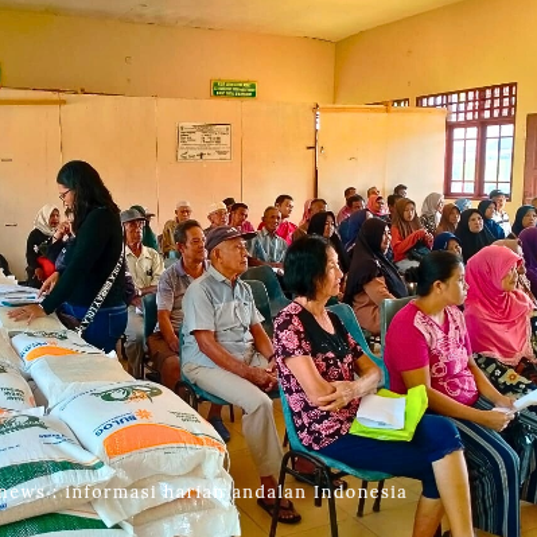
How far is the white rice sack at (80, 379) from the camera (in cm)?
202.0
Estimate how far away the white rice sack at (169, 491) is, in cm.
150.9
